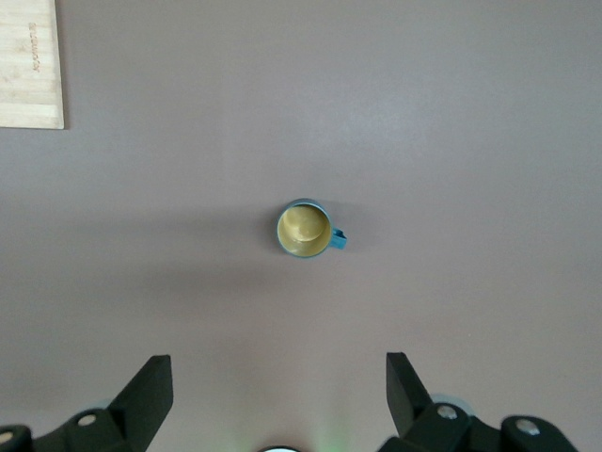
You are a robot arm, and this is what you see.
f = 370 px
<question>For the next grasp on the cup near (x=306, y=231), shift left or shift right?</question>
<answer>right</answer>
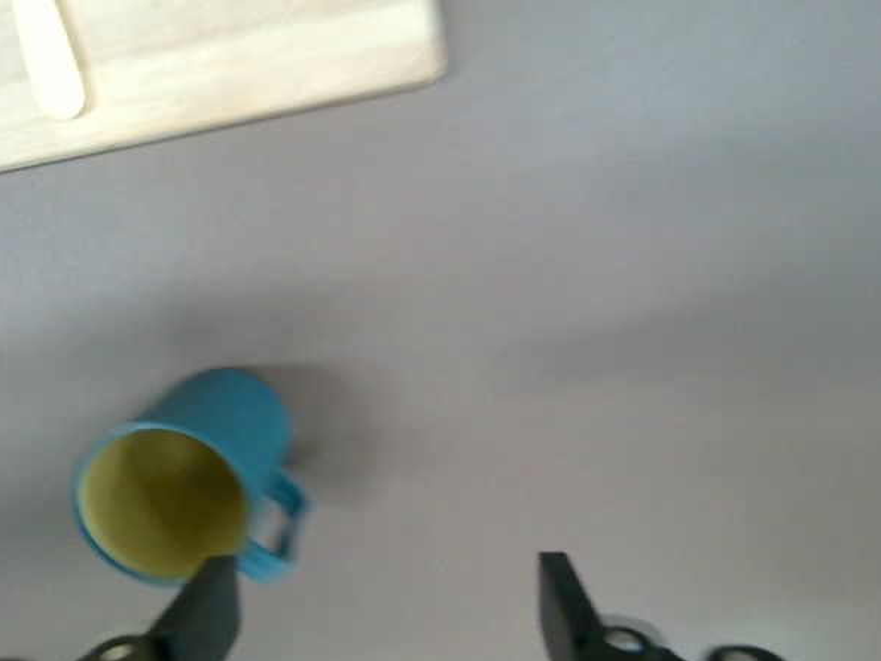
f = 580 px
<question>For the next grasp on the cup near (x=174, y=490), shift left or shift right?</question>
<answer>left</answer>
